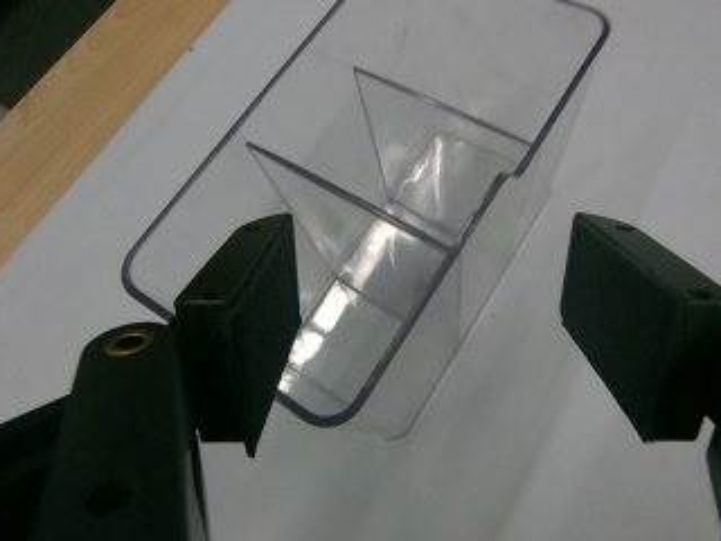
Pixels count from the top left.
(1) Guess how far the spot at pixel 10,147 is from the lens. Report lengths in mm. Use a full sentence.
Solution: The range from the camera to the spot at pixel 10,147 is 306 mm.
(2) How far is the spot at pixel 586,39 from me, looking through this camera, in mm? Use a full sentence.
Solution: The distance from the camera to the spot at pixel 586,39 is 133 mm.
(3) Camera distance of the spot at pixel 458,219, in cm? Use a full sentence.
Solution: In this image, the depth of the spot at pixel 458,219 is roughly 21.5 cm.
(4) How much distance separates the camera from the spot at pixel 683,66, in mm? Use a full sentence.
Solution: The z-distance from the camera to the spot at pixel 683,66 is 219 mm.
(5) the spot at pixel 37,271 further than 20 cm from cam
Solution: yes
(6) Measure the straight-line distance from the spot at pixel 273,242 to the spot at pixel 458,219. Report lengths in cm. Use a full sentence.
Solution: Measured point to point, the spot at pixel 273,242 and the spot at pixel 458,219 are 13.6 cm apart.
